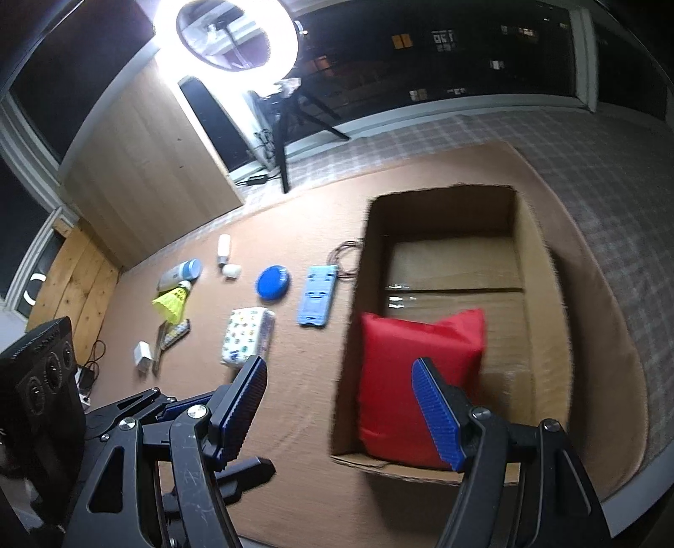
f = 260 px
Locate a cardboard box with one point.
x=543, y=295

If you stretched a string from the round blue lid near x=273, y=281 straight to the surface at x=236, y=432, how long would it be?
It comes to 259 millimeters.

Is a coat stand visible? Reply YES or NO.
NO

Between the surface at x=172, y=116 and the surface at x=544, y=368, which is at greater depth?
The surface at x=172, y=116 is further.

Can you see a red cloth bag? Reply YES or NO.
YES

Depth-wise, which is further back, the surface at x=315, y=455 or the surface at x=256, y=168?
The surface at x=256, y=168, I'd say.

